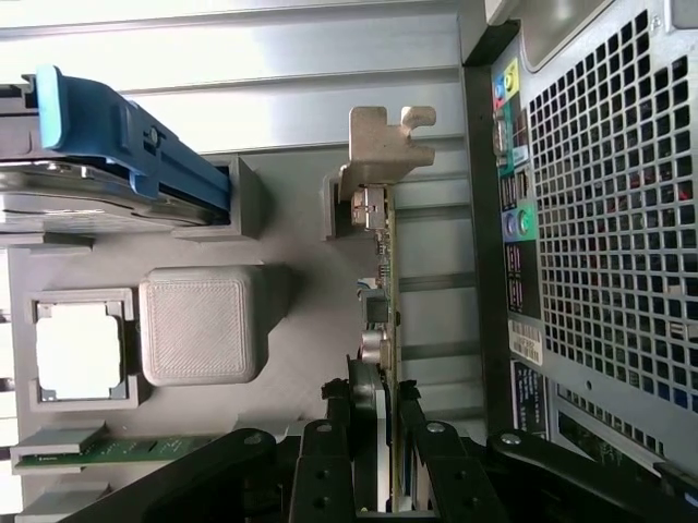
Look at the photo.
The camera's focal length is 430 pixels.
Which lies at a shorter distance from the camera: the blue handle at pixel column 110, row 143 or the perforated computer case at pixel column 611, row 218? The blue handle.
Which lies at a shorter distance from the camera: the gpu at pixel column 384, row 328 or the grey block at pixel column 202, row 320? The grey block.
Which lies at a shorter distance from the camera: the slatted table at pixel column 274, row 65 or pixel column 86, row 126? Pixel column 86, row 126.
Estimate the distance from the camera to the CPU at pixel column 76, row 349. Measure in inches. Roughly 8.9 inches.
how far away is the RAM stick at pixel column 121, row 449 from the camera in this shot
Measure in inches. Roughly 8.9 inches.
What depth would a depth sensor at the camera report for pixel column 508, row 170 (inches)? Roughly 8.6 inches.
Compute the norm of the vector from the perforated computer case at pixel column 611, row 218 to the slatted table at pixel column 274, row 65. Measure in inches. Roughly 7.6 inches.
